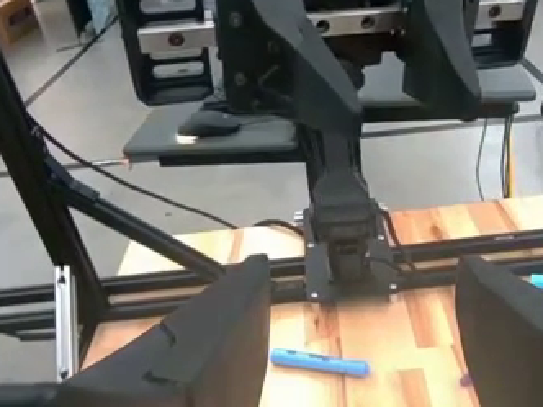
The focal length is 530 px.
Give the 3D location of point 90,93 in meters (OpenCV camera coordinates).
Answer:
(-1.341, -0.824, 4.068)

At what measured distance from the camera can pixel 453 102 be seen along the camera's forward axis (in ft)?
0.59

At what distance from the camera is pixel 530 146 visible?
2.60 m

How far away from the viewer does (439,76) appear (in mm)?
192

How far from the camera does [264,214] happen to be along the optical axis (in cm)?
240.0

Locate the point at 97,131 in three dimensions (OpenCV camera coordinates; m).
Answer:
(-1.098, -0.461, 3.466)

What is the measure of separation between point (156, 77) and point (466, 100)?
0.13 meters

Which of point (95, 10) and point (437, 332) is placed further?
point (95, 10)

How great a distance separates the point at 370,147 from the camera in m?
2.79

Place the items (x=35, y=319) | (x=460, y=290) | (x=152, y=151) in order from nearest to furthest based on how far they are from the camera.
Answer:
(x=460, y=290) → (x=35, y=319) → (x=152, y=151)

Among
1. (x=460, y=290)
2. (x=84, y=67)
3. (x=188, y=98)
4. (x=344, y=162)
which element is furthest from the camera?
(x=84, y=67)

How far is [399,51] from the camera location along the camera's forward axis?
23.7 cm

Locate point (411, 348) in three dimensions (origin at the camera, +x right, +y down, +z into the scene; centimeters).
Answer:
(17.4, 18.0, 64.7)

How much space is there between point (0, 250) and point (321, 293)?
7.131 ft

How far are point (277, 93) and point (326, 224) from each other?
47.2 centimetres

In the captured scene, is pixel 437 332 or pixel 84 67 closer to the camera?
pixel 437 332

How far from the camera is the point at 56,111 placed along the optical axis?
12.589ft

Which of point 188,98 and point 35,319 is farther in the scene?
point 35,319

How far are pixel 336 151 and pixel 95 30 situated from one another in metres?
5.48

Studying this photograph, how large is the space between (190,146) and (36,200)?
428 millimetres

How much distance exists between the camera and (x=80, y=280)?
73.3 cm

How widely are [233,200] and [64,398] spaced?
251.3cm

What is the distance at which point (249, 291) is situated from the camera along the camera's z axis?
3.37 inches
